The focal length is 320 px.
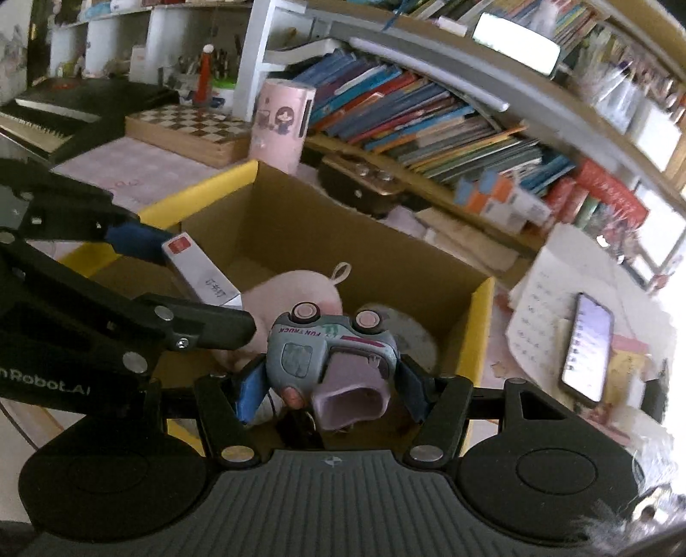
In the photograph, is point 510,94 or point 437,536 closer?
point 437,536

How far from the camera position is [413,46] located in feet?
1.686

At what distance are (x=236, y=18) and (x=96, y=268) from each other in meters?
0.977

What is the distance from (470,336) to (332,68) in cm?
59.2

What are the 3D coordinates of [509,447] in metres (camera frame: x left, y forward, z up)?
(-0.037, 0.052, -0.034)

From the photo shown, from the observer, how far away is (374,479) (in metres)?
0.049

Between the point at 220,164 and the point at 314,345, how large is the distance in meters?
0.475

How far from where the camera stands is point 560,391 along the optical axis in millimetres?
303

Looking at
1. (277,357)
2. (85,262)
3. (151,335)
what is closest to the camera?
(151,335)

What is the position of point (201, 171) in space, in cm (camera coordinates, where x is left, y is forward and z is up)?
(21.7, 48.1, 19.0)

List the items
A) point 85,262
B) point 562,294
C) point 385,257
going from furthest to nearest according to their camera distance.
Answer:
point 562,294
point 385,257
point 85,262

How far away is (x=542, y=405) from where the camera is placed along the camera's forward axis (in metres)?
0.069

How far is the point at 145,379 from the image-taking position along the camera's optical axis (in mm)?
70

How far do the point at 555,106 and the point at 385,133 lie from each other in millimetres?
365

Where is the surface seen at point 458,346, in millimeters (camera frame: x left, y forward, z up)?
(-95, 223, -46)

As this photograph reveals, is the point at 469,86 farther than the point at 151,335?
Yes

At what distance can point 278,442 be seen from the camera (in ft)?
0.719

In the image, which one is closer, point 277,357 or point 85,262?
point 277,357

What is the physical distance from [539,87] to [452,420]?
56.2 cm

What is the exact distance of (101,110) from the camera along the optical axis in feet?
1.710

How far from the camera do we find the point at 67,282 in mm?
69

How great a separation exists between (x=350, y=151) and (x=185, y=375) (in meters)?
0.523

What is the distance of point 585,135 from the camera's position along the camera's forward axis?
499 mm
